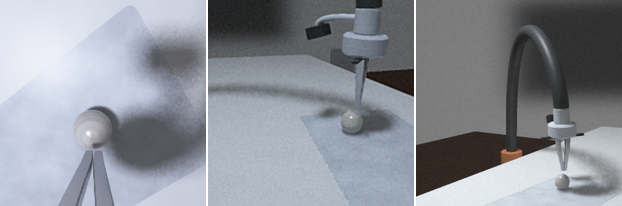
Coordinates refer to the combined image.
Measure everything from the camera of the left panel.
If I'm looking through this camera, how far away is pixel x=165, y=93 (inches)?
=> 7.7 inches
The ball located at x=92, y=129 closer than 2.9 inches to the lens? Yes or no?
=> no
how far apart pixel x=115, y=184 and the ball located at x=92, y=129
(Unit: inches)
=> 4.8 inches
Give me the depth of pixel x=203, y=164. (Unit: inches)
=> 8.9 inches
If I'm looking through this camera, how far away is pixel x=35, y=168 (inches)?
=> 8.7 inches
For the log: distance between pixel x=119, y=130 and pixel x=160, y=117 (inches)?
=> 2.3 inches
